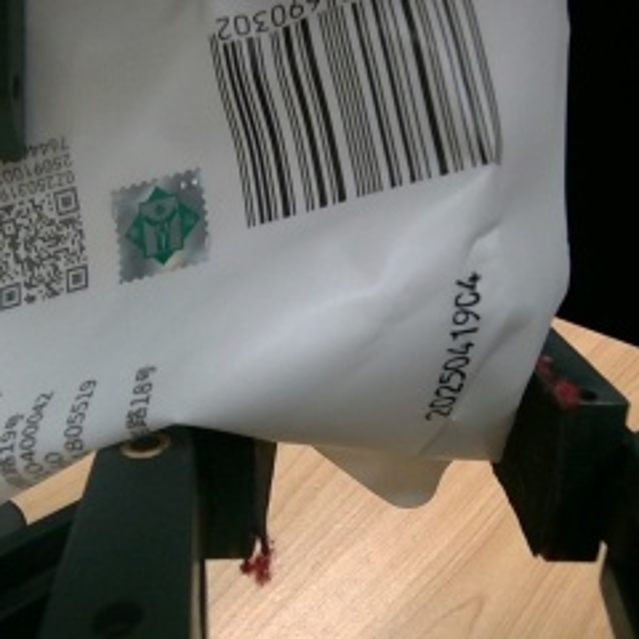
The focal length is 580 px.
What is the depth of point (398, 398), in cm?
6.5
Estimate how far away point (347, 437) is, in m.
0.069
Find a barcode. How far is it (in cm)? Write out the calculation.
Pixel: (358, 94)
Edge pixels: (233, 132), (485, 66)
Span in the image = sqrt((485 - 233)**2 + (132 - 66)**2) = 260 px
True span ~ 2.8 cm
Distance = focal length * true span / span in the image = 580 * 2.8 / 260 = 6.2 cm
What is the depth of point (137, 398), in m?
0.067
